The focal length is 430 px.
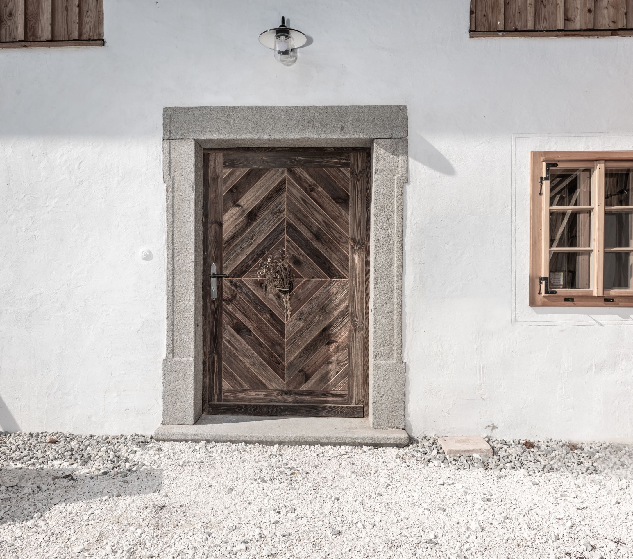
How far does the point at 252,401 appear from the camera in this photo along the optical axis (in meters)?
3.66

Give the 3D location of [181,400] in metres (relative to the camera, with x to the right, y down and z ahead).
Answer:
(-1.07, 0.96, 3.39)

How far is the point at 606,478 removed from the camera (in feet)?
9.29

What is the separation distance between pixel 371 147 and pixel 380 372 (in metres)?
1.80

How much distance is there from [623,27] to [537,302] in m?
2.19

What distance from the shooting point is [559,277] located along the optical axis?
132 inches

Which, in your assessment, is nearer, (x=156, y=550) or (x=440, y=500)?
(x=156, y=550)

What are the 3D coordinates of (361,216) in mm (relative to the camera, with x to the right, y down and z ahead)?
(380, -524, 3580)

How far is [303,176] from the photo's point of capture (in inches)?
141

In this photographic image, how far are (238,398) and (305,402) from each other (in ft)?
1.91

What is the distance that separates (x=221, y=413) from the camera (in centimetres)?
365

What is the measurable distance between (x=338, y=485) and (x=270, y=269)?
1.74 metres

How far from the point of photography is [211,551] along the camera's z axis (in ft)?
6.84

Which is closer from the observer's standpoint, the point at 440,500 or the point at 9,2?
the point at 440,500

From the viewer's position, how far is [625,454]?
10.3 ft

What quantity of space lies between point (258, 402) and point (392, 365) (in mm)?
1192

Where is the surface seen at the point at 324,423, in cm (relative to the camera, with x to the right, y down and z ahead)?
(6, 116, 345)

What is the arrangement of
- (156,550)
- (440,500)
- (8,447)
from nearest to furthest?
(156,550), (440,500), (8,447)

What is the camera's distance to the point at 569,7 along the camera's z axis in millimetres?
3291

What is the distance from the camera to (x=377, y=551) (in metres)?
2.10

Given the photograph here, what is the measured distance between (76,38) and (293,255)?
241 centimetres

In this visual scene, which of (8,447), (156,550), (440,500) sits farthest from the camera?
(8,447)

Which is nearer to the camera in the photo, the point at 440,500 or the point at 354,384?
the point at 440,500
